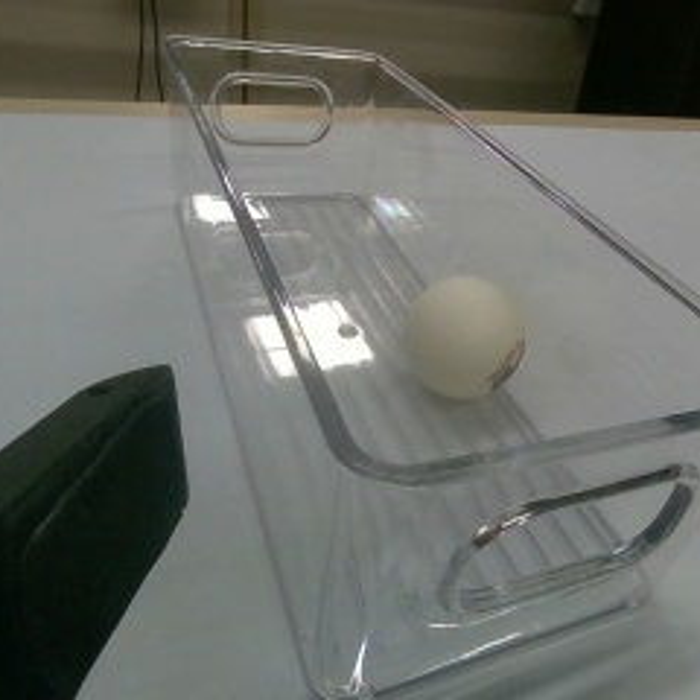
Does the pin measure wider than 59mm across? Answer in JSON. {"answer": null}
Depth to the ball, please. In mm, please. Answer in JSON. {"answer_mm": 196}
